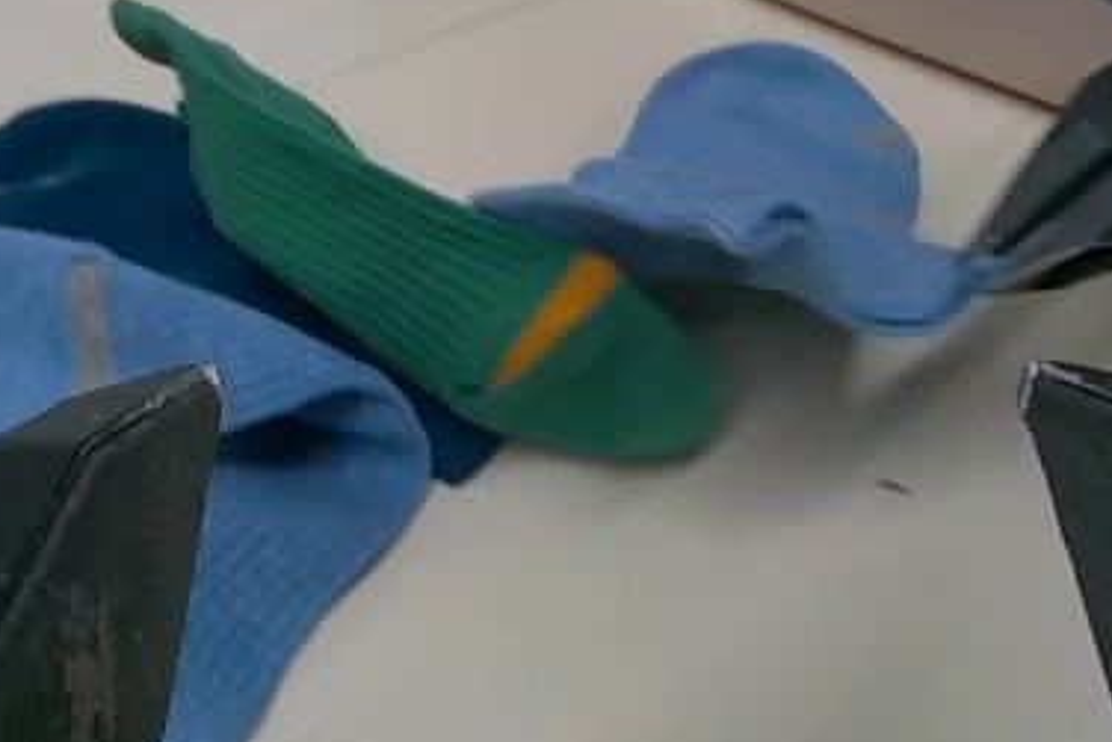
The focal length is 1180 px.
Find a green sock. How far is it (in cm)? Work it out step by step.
Location: (516, 326)
Endpoints: (194, 147), (708, 434)
Span in the image = sqrt((708 - 194)**2 + (434 - 147)**2) = 589 px
Actual span ~ 13.5 cm
Distance from the camera = focal length * actual span / span in the image = 1180 * 13.5 / 589 = 27.0 cm
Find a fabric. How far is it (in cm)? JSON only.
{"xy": [96, 172], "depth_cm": 31.8}
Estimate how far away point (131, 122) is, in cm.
33.2
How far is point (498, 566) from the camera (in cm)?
23.7
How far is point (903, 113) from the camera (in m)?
0.38
